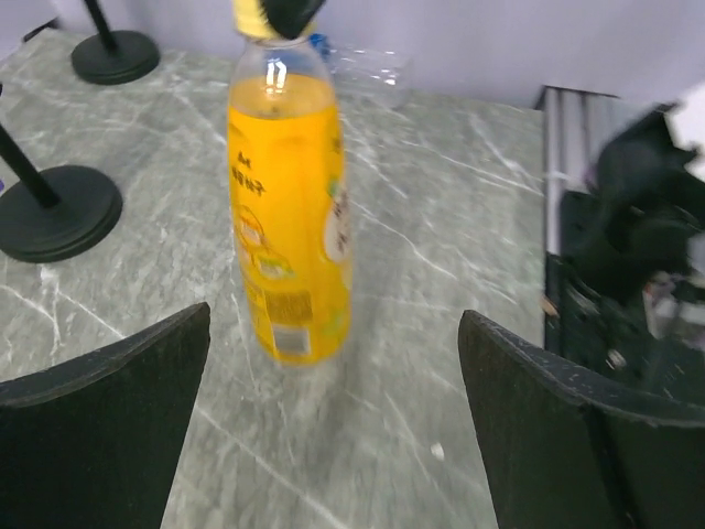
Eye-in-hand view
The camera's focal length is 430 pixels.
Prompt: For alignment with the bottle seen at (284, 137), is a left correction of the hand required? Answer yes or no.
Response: yes

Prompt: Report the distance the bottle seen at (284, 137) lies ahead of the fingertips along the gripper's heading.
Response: 8.0 cm.

